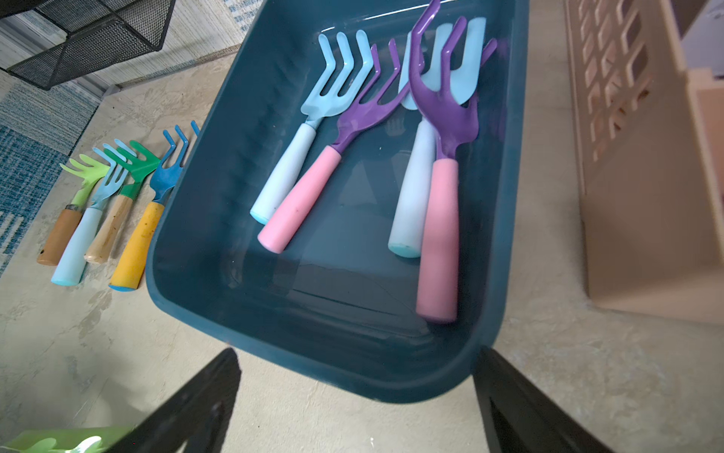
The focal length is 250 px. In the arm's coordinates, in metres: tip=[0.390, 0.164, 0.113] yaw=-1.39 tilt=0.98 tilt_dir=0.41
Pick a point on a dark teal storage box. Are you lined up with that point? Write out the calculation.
Dark teal storage box: pixel (315, 307)
Where the gripper would land, going straight down: (374, 369)
Offset right in the picture ≈ -0.068 m
Offset up in the picture ≈ 0.041 m
Picture right, in the arm's axes = (cos(yaw), sin(yaw)) = (cos(-1.39), sin(-1.39)) = (0.180, -0.984)
Picture up, in the arm's axes = (-sin(yaw), cos(yaw)) = (0.984, 0.180)
Move = offset right * picture right + offset up * picture up = -0.068 * (0.180, -0.984) + 0.041 * (0.984, 0.180) = (0.028, 0.074) m
New position = tip + move = (0.390, 0.164) + (0.028, 0.074) = (0.418, 0.238) m
Length of the move = sqrt(0.028^2 + 0.074^2) = 0.079 m
Lined up (within 0.02 m)? 0.079 >= 0.02, so no
